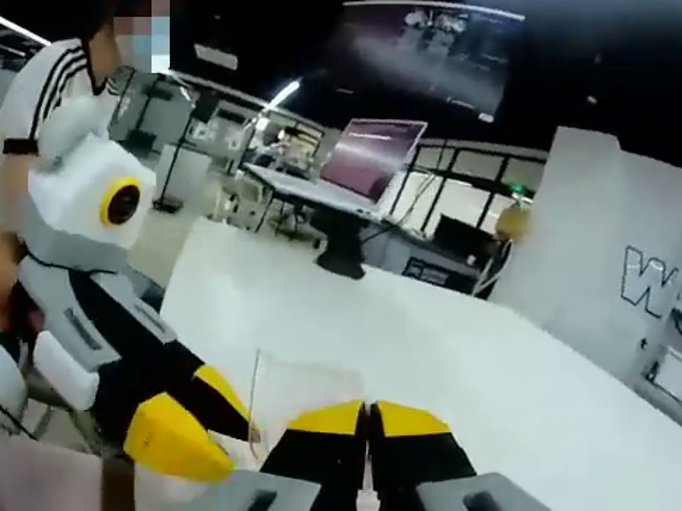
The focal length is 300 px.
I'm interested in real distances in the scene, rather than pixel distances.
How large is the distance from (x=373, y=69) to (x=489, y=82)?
30.9cm

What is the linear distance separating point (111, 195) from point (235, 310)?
0.206m

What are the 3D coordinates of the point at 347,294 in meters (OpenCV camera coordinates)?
(0.010, 0.064, 0.489)

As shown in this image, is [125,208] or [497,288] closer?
[125,208]

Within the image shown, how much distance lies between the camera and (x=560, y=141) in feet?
7.506

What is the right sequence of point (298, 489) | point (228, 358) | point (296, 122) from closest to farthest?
1. point (298, 489)
2. point (228, 358)
3. point (296, 122)

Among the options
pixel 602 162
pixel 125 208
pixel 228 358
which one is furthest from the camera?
pixel 602 162

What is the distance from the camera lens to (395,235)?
244.2cm

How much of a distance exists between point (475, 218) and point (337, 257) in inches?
147.78

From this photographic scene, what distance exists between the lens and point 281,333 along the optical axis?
29.0 cm

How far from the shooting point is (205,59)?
417.3 centimetres

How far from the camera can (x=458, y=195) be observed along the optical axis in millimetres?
4129

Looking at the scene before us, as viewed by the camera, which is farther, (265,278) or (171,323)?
(265,278)

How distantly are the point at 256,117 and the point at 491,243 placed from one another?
15.461 feet

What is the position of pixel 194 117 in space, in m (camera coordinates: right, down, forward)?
(-1.714, -1.606, 2.885)

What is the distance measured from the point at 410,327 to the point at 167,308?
34.4cm

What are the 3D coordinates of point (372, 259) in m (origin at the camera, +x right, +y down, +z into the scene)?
(0.275, 0.031, 2.589)

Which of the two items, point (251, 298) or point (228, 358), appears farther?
point (251, 298)

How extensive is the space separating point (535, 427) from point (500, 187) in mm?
3990

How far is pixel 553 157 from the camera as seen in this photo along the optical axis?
2.352m

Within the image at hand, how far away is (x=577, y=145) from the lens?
2133mm

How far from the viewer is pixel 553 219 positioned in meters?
2.310

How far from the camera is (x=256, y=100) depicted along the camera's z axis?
198.92 inches
